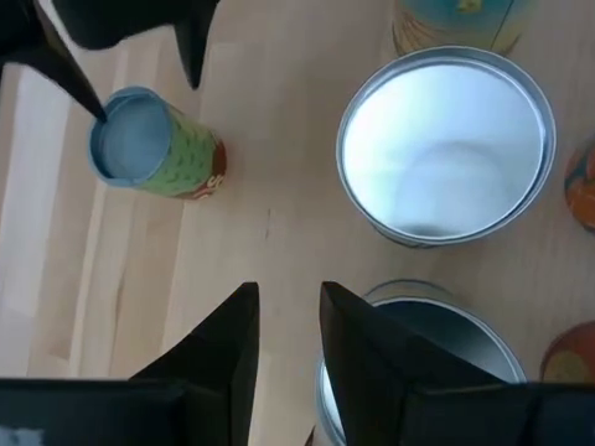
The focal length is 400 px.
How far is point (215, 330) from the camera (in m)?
0.075
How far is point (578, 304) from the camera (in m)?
0.200
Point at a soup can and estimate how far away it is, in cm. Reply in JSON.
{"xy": [446, 149], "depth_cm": 13.8}
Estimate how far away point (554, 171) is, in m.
0.209
